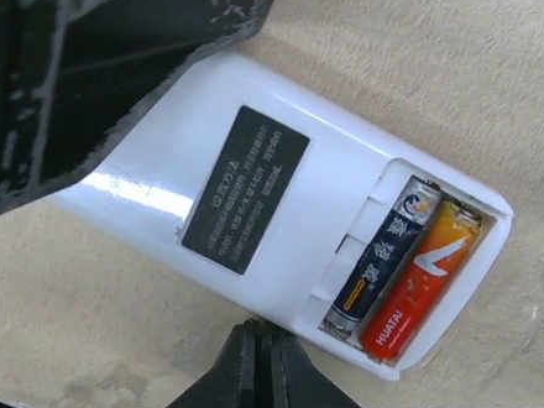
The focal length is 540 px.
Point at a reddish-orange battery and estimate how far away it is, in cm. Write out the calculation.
Position in the image: (445, 245)
Edges: (376, 357), (466, 209)
Apparent size = sqrt((466 - 376)^2 + (357 - 209)^2) = 173 px
Actual size: about 4.2 cm
Distance = focal length * actual size / apparent size = 540 * 4.2 / 173 = 13.1 cm
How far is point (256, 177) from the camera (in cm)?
12.2
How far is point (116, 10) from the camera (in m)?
0.07
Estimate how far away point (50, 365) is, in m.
0.17
